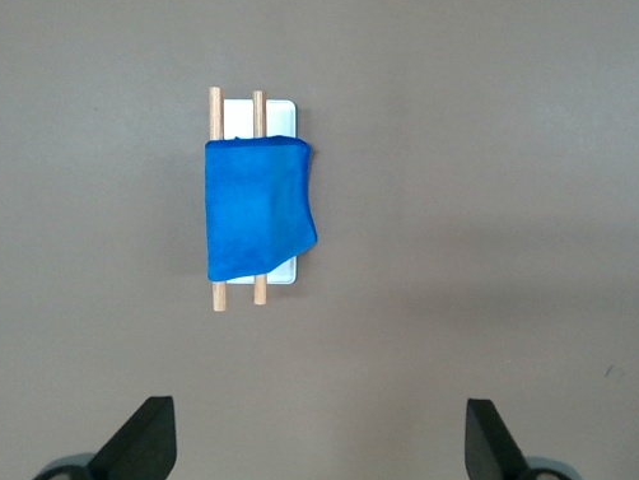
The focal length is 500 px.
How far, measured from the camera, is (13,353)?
2.330 ft

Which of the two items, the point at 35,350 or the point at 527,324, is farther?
the point at 35,350

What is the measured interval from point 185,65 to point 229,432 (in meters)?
0.504

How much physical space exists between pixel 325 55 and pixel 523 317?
440 mm

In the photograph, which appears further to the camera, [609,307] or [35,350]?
[35,350]

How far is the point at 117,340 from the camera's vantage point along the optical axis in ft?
2.298

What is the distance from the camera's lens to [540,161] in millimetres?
631

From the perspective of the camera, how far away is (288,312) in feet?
2.235

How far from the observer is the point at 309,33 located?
24.63 inches

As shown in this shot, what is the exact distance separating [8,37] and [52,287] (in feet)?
1.068

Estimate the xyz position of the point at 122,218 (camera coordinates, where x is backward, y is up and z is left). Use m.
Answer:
(-0.675, 0.029, 0.262)

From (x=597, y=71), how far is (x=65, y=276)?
2.480 ft

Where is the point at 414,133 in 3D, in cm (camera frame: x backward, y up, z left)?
(-63.6, 13.9, -12.4)

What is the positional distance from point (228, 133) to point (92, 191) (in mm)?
201

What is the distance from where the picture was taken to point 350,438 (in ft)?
2.305

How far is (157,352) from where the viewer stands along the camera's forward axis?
70.0 cm

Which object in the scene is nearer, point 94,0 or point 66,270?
point 94,0

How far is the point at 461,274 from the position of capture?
65.9cm

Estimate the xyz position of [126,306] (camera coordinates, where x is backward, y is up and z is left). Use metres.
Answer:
(-0.693, -0.091, 0.264)

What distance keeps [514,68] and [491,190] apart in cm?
15.8

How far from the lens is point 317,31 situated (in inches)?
24.58
